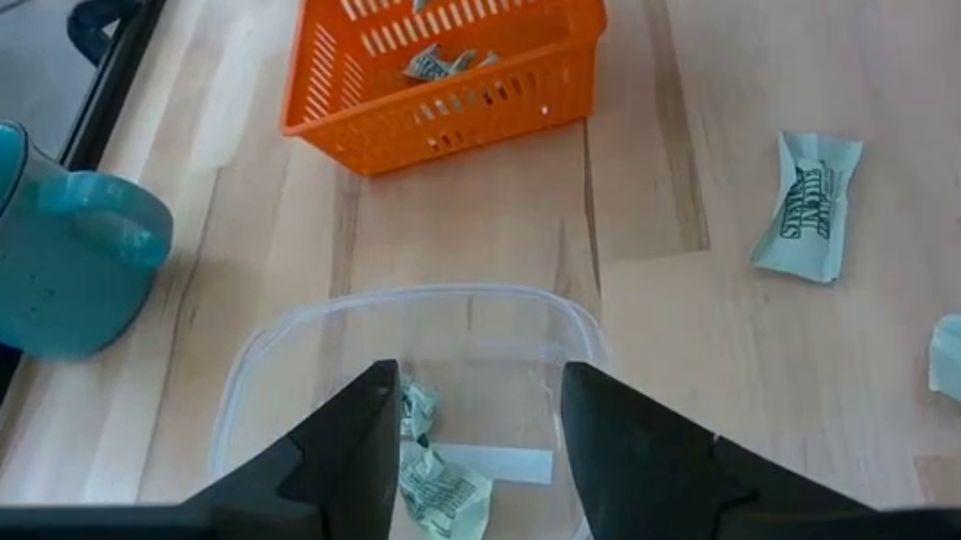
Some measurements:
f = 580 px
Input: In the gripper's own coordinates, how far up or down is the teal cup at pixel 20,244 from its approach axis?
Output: Shift 0.020 m down.
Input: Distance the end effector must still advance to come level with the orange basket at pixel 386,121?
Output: That'd be 0.177 m.
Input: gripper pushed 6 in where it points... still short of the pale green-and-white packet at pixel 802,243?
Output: No.
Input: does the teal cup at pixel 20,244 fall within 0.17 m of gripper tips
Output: No.
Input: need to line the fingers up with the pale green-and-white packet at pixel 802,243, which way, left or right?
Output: The answer is right.
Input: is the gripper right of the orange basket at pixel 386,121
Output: Yes.
